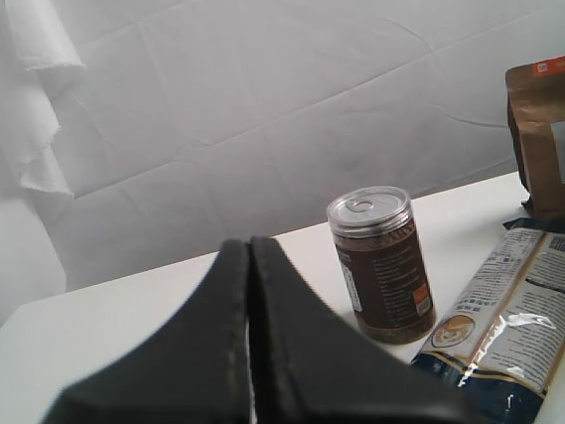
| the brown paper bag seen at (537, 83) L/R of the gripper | right |
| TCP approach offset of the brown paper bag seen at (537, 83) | 0.259 metres |
